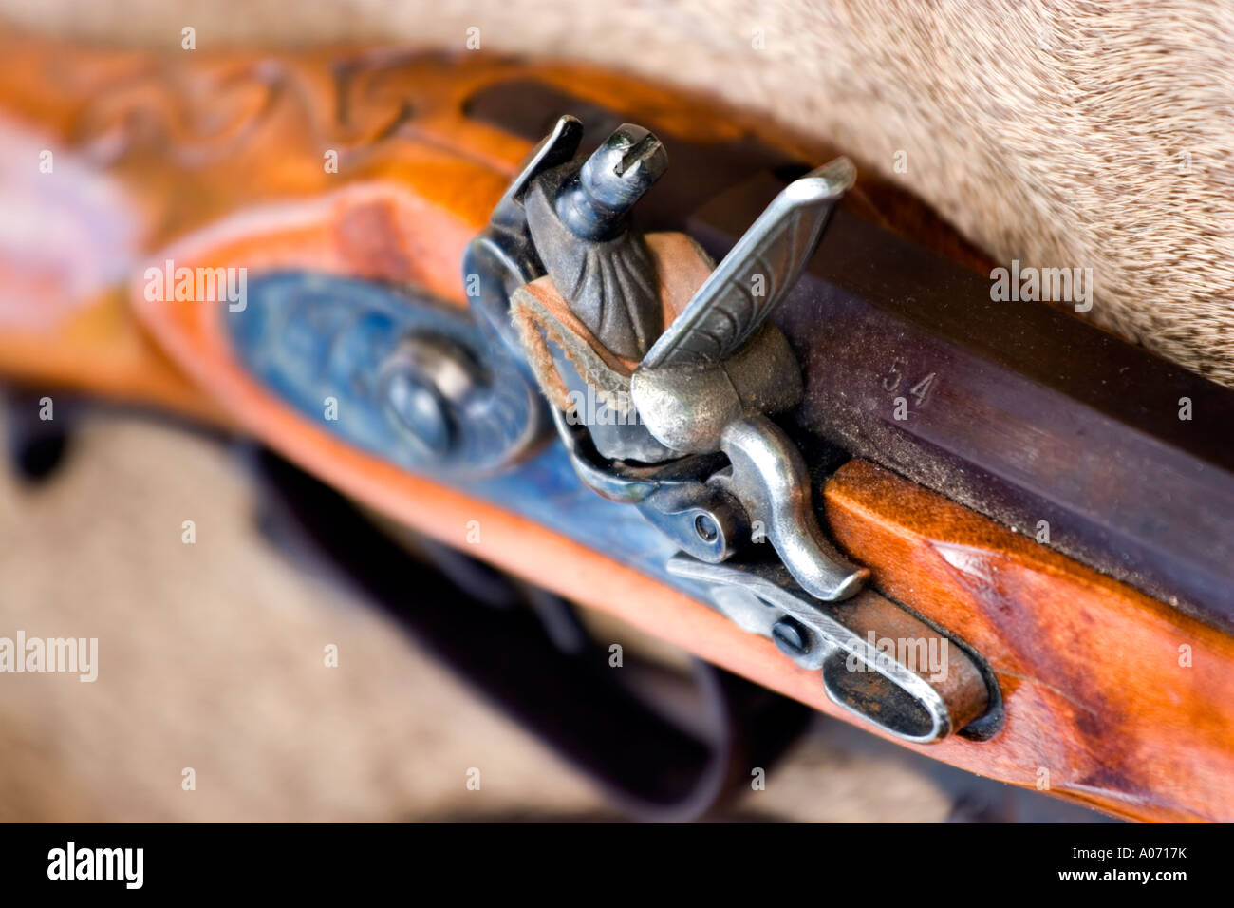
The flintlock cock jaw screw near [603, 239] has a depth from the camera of 0.244 m.
